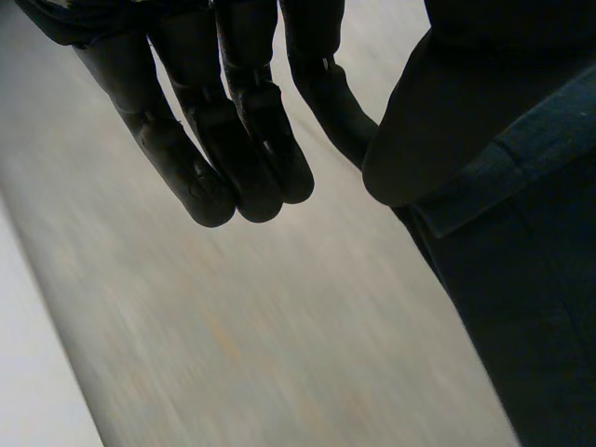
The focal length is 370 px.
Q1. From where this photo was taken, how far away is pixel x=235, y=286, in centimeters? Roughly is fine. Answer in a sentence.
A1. Relative to the camera, pixel x=235, y=286 sits at a depth of 49 cm.

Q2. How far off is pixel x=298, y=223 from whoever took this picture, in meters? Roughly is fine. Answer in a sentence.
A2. Pixel x=298, y=223 lies at roughly 0.50 m from the camera.

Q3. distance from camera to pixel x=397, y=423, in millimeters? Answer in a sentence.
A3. Pixel x=397, y=423 appears at a camera distance of 432 mm.

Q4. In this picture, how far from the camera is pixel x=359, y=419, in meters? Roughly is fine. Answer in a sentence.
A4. Pixel x=359, y=419 is at a depth of 0.44 m.

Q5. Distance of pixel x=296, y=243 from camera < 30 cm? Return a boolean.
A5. false

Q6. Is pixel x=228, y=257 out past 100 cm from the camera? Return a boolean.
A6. false

